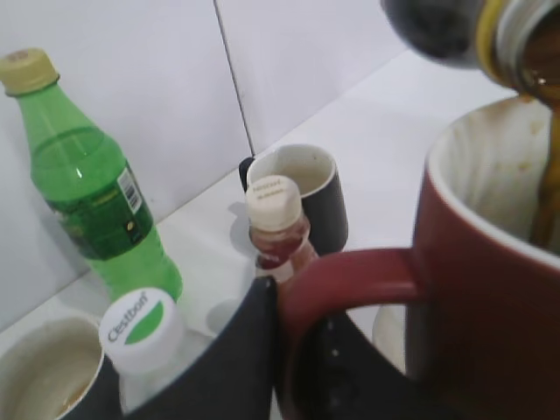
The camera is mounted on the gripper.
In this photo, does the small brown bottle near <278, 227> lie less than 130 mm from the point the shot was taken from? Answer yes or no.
no
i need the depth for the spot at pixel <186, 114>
464 mm
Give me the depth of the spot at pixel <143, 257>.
338 mm
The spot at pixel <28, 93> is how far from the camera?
253 mm
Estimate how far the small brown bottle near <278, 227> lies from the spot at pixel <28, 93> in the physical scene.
165 mm
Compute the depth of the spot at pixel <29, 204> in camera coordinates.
382 mm
